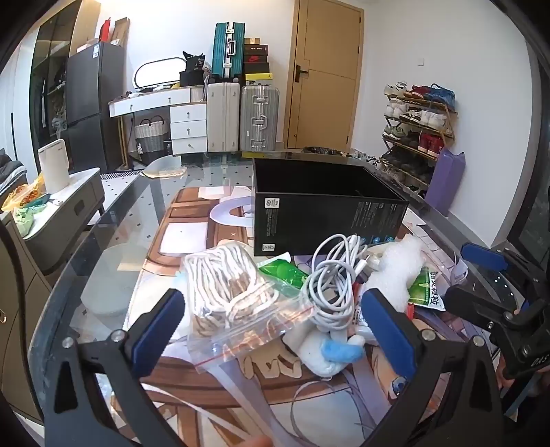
Which lies at the greater depth: the surface at column 201, row 180 or the small plush toy located at column 330, row 350?
(a) the surface at column 201, row 180
(b) the small plush toy located at column 330, row 350
a
Which lies at the greater depth: the surface at column 237, row 337 or the surface at column 135, row 186?
(a) the surface at column 135, row 186
(b) the surface at column 237, row 337
a
Which lies at the greater depth: the surface at column 137, row 276 or the surface at column 436, row 152?
(a) the surface at column 137, row 276
(b) the surface at column 436, row 152
b
Can you estimate how far the small plush toy located at column 330, row 350 is from the surface at column 436, row 152?
(a) 66.1 inches
(b) 35.1 inches
a
